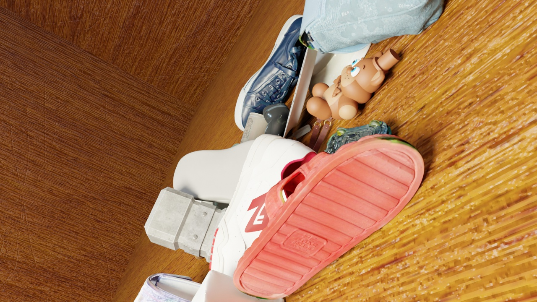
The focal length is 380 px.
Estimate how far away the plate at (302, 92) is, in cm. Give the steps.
Opposite edges: (310, 49), (286, 135)
Physical size parallel to the image plane ≈ 15.0 cm
Size in pixels = √((310 − 286)² + (135 − 49)²) = 89 px
Distance from the camera = focal length × physical size / size in pixels = 380 × 15.0 / 89 = 64.0 cm
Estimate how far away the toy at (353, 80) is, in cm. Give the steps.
Opposite edges: (307, 112), (399, 57)
Physical size parallel to the image plane ≈ 14.3 cm
Size in pixels = √((399 − 307)² + (112 − 57)²) = 107 px
Distance from the camera = focal length × physical size / size in pixels = 380 × 14.3 / 107 = 50.8 cm
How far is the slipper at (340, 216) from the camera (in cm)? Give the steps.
Opposite edges: (233, 282), (416, 149)
Physical size parallel to the image plane ≈ 23.4 cm
Size in pixels = √((416 − 233)² + (282 − 149)²) = 226 px
Distance from the camera = focal length × physical size / size in pixels = 380 × 23.4 / 226 = 39.3 cm
